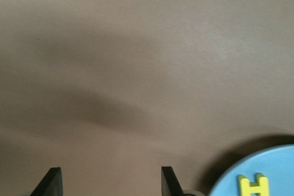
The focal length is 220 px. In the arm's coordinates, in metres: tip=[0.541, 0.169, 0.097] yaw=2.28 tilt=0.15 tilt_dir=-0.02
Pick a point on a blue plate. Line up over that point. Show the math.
Blue plate: at (284, 164)
Going straight down, the gripper lands at: (124, 125)
Offset right in the image ≈ 0.185 m
Offset up in the image ≈ -0.042 m
Image right, in the arm's axes = (cos(yaw), sin(yaw)) = (cos(2.28), sin(2.28)) = (-0.651, 0.759)
Image up, in the arm's axes = (-sin(yaw), cos(yaw)) = (-0.759, -0.651)
Move = offset right · image right + offset up · image up = 0.185 · (-0.651, 0.759) + (-0.042) · (-0.759, -0.651) = (-0.089, 0.168) m
Goal = tip + move = (0.541, 0.169) + (-0.089, 0.168) = (0.452, 0.337) m
Length of the move = √((-0.089)² + 0.168²) = 0.190 m
Lined up before the move (within 0.02 m)? 0.190 ≥ 0.02, so no
